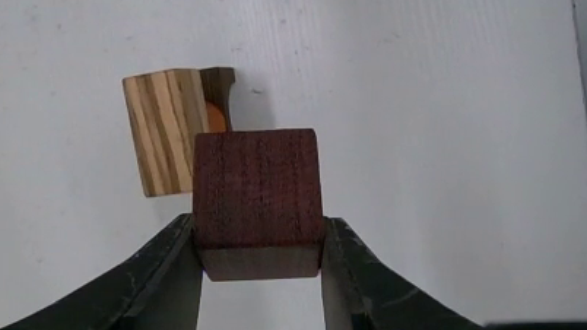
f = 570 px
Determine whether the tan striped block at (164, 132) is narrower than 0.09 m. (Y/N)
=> Y
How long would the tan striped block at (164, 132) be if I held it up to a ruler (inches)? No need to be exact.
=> 2 in
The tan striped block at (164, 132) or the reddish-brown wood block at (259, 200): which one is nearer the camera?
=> The reddish-brown wood block
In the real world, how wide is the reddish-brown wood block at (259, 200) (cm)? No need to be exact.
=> 3 cm
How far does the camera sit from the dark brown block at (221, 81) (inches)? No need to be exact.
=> 13 in
